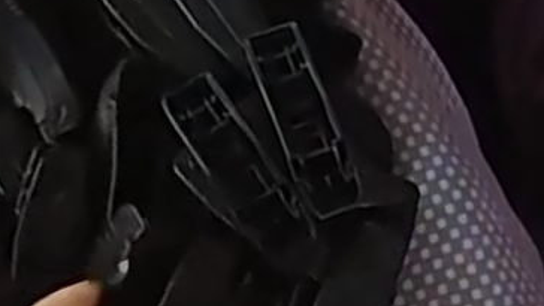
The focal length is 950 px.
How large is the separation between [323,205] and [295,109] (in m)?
0.029

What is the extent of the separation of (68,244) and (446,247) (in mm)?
112

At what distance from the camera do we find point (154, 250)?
267mm

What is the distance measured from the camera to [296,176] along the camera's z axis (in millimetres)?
253

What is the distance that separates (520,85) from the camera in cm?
45.4

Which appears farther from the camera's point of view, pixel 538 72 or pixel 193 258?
pixel 538 72

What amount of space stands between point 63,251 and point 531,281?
143 millimetres

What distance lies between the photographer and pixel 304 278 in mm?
260

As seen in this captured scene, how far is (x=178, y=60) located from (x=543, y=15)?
0.232 m

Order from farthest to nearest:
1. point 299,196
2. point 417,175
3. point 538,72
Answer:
point 538,72 > point 417,175 > point 299,196

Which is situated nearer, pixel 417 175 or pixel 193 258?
pixel 193 258

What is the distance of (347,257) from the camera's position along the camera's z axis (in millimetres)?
261

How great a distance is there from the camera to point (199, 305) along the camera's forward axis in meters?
0.265

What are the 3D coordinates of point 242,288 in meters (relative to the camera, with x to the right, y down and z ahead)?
(-0.008, 0.037, 0.264)

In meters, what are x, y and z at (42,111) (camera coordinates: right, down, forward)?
(-0.065, -0.012, 0.279)

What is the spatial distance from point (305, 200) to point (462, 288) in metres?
0.068

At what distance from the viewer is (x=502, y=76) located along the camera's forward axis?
470 mm

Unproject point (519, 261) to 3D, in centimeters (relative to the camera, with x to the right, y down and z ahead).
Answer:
(7.9, 3.5, 29.7)

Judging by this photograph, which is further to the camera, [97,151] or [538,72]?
[538,72]

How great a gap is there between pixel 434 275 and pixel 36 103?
128 millimetres

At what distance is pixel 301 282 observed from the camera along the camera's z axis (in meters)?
0.260

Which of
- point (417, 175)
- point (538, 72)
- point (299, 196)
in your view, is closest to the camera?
point (299, 196)

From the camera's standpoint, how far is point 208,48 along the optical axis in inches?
11.03
